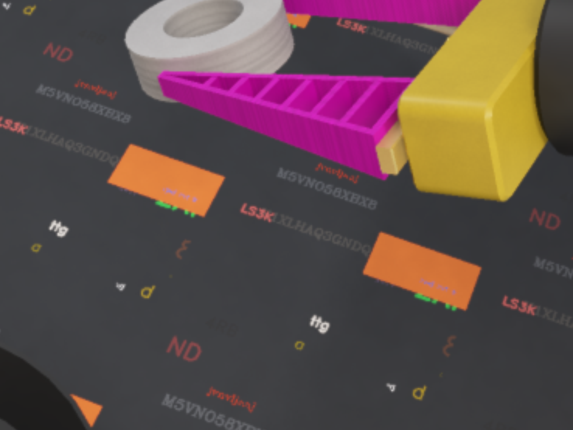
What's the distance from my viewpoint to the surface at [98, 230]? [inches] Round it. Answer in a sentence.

The surface at [98, 230] sits about 32in away.

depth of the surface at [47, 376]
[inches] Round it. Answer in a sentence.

The depth is 28in.

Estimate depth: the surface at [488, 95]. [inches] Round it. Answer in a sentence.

It's 14in away.

